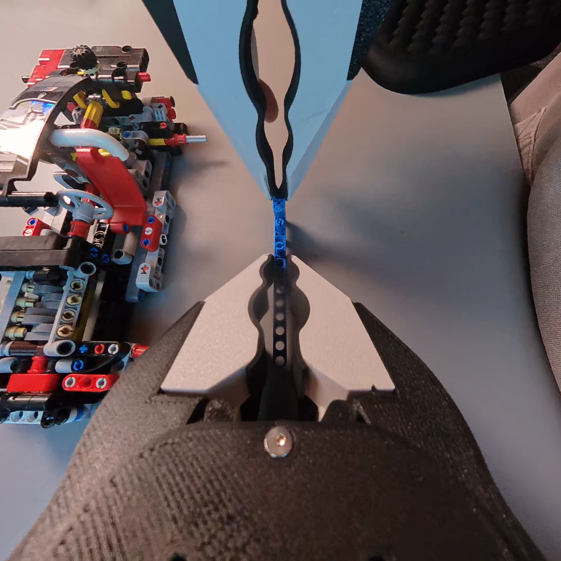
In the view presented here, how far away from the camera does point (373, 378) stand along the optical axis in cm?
6.7

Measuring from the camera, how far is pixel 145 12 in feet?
0.845

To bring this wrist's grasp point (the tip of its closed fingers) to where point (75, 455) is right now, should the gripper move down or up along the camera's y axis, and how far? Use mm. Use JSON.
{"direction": "down", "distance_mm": 53}

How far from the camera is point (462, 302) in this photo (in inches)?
5.77

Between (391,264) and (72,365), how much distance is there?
190 millimetres

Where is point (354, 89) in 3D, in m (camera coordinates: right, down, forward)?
(0.065, -0.169, 0.207)

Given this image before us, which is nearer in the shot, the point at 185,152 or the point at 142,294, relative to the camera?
the point at 142,294

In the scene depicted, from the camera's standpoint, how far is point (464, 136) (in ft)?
0.610

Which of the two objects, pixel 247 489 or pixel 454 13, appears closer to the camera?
pixel 247 489

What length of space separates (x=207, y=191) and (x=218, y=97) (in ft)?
0.300

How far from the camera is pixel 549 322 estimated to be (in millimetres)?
132

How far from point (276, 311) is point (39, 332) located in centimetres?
12.2

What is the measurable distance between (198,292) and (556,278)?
8.23 inches

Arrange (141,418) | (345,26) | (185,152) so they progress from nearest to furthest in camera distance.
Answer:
1. (141,418)
2. (345,26)
3. (185,152)

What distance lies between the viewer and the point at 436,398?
62 mm

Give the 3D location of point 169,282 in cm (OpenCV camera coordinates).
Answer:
(-7.5, 0.2, 16.0)

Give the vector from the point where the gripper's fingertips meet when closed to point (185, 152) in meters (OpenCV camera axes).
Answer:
(-0.079, -0.091, 0.042)

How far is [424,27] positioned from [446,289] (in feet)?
0.724

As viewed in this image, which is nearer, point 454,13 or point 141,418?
point 141,418

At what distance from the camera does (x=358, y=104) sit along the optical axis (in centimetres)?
20.2

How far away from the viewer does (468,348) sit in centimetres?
13.8

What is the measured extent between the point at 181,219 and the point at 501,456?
23.7 centimetres

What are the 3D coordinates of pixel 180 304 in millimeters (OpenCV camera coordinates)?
(-66, 16, 155)

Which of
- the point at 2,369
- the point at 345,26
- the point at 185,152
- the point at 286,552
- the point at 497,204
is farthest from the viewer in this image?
the point at 185,152

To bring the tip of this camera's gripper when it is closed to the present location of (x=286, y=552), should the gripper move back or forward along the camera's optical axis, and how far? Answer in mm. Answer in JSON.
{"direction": "back", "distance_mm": 116}

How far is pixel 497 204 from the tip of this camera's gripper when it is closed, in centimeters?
15.8

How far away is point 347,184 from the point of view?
178 millimetres
